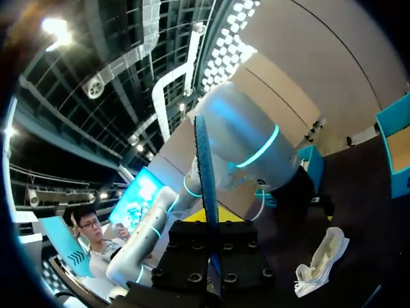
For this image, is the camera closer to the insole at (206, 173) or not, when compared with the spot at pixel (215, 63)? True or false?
true
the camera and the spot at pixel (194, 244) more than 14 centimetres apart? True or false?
false
